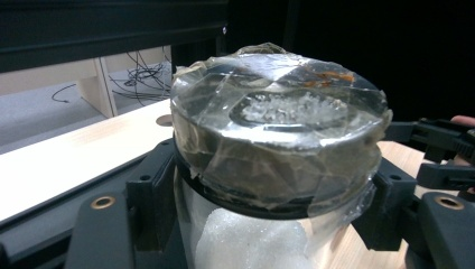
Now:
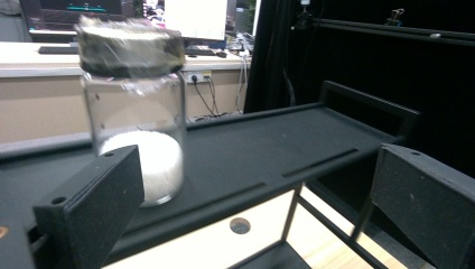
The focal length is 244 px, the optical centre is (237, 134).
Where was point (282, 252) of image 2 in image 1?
hidden
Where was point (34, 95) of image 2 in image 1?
out of view
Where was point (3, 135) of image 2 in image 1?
out of view
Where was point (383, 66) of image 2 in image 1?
out of view
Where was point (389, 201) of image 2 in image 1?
on the gripper
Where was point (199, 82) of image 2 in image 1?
hidden
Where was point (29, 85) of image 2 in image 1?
out of view
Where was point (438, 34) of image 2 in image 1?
out of view
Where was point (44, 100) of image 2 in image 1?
out of view
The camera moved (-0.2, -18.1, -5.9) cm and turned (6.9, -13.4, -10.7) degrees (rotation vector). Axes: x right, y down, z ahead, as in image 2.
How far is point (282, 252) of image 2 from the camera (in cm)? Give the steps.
Match in image 1: hidden, so can't triangulate
Depth ~ 50.3 cm
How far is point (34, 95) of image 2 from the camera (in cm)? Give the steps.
Match in image 1: out of view, so can't triangulate
Depth ~ 124.6 cm
